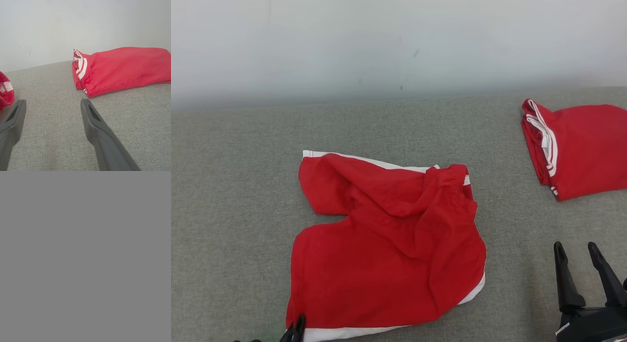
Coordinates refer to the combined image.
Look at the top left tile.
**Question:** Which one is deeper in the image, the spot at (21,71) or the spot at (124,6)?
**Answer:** That's the spot at (124,6).

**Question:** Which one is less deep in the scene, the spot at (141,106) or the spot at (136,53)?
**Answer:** The spot at (141,106) is nearer.

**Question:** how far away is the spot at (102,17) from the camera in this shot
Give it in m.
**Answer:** It's 0.514 meters away.

